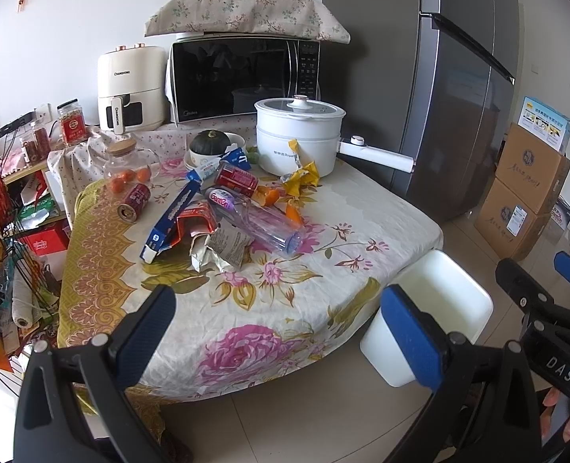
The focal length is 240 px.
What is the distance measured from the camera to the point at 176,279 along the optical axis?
0.354 meters

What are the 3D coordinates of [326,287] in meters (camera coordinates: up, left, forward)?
(-0.085, -0.062, 0.359)

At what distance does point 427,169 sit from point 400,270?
43.0 cm

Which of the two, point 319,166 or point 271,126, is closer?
point 271,126

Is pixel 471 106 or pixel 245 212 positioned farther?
pixel 471 106

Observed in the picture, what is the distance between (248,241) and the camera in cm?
39.5

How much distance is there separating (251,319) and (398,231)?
1.128ft

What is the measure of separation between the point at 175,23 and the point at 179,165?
409 mm

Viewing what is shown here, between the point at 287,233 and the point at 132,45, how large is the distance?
96.7cm

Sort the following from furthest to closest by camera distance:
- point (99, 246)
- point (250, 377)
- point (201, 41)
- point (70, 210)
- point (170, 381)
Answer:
point (70, 210)
point (201, 41)
point (99, 246)
point (250, 377)
point (170, 381)

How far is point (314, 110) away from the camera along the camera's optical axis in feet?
1.809

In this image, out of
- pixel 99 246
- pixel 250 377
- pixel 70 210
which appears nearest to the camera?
pixel 250 377

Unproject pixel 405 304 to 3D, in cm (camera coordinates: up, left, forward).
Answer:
(-3.2, -5.2, 9.4)

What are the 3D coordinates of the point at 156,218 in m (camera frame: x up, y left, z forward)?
(0.025, 0.271, 0.463)

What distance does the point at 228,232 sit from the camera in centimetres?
37.4

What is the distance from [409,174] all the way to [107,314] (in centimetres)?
79.8

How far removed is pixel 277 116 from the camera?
0.501 meters

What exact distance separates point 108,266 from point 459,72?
3.274 feet

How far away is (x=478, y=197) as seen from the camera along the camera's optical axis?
1039 mm

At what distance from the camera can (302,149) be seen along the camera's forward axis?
21.12 inches

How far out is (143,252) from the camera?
0.353 m

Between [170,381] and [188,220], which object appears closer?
[170,381]

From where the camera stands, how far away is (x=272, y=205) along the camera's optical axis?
509 mm
